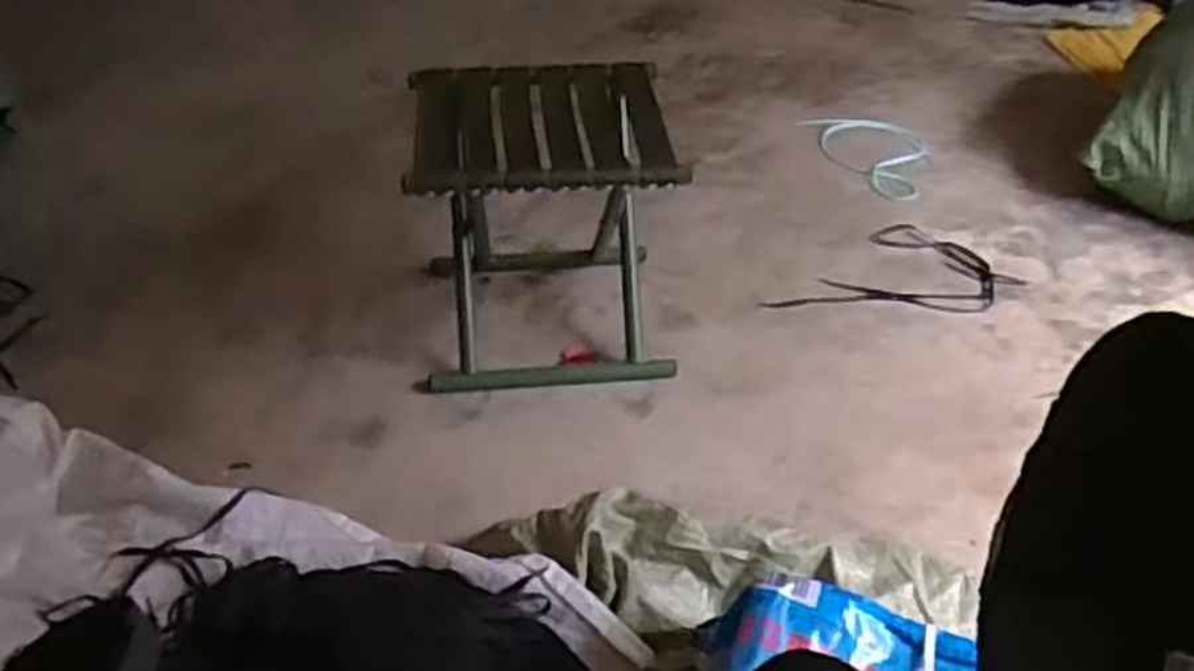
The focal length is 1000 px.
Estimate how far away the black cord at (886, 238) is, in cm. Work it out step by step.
Endpoints: (759, 304), (1025, 281)
True size ~ 38.1 cm
Size in the image = sqrt((1025 - 759)**2 + (304 - 281)**2) = 267 px
Depth = focal length * true size / size in the image = 1000 * 38.1 / 267 = 142.7 cm
